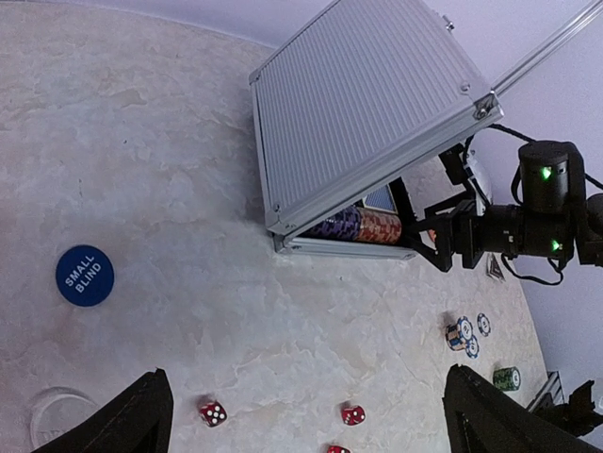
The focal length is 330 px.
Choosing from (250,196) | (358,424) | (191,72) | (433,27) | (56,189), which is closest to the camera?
(433,27)

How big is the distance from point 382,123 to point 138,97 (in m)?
0.265

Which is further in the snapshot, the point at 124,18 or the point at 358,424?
the point at 124,18

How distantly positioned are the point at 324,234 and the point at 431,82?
0.184 metres

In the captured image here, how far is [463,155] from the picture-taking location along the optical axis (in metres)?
0.333

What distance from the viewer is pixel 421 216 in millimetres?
513

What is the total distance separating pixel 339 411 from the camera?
0.924 ft

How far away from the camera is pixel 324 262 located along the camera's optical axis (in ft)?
1.174

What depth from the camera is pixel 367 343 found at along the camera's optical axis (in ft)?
1.109

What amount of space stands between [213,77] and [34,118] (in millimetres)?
234

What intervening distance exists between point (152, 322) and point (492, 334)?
1.708 ft

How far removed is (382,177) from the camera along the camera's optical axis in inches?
9.42

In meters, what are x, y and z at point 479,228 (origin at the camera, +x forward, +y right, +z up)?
(0.339, 0.199, -0.002)

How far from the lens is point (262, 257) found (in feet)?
1.044

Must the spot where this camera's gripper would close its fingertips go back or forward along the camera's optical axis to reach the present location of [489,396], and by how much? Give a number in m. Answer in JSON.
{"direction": "back", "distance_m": 0.025}

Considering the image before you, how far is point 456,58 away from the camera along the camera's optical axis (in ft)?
0.636

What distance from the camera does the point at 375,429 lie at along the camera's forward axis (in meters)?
0.290

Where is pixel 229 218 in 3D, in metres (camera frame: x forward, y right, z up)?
(0.317, -0.071, 0.008)

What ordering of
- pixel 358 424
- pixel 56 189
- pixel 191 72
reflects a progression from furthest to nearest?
1. pixel 191 72
2. pixel 358 424
3. pixel 56 189

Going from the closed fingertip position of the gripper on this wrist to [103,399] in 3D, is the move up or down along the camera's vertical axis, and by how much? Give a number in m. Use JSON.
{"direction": "down", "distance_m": 0.072}

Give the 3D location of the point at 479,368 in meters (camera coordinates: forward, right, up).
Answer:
(0.426, 0.268, -0.215)

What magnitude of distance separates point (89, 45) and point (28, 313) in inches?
12.64

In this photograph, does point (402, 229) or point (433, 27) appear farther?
point (402, 229)

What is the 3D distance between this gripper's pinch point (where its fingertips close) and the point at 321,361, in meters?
0.219

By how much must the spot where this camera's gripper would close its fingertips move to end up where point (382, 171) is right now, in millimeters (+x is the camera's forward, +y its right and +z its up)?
(139, 56, 91)

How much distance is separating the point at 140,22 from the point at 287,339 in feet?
1.507
